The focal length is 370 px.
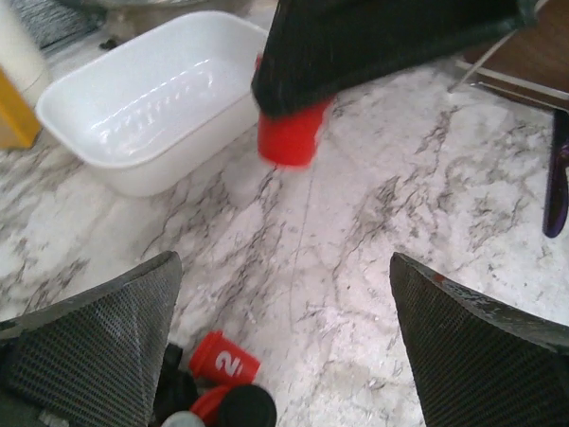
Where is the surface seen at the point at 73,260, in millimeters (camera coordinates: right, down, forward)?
(-189, 42, 330)

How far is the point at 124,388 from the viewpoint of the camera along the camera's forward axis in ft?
0.336

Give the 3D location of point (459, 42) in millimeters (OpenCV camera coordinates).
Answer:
(43, -43, 91)

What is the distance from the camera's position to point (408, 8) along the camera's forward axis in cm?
9.7

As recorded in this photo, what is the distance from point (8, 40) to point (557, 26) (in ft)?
1.881

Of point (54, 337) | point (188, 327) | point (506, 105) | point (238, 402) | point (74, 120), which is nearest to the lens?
point (54, 337)

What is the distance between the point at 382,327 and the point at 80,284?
256 millimetres

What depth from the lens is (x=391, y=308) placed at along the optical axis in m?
0.301

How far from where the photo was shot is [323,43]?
0.351ft

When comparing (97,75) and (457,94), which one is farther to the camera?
(457,94)

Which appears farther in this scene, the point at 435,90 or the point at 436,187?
the point at 435,90

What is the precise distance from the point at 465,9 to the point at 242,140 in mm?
336

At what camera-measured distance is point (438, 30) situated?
9.4 cm

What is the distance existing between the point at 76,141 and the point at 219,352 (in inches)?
11.45

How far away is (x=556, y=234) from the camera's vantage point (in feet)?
1.108

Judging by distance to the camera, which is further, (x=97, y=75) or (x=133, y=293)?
(x=97, y=75)

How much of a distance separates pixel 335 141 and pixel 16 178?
0.341 m

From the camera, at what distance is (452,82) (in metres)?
0.468

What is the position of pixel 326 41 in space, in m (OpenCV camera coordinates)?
(0.012, -0.050, 0.106)

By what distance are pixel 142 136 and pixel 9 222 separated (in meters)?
0.154

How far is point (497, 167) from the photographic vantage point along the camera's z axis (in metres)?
0.386

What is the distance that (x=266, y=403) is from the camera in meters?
0.225

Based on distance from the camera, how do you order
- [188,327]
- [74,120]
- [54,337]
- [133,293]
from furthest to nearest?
[74,120], [188,327], [133,293], [54,337]
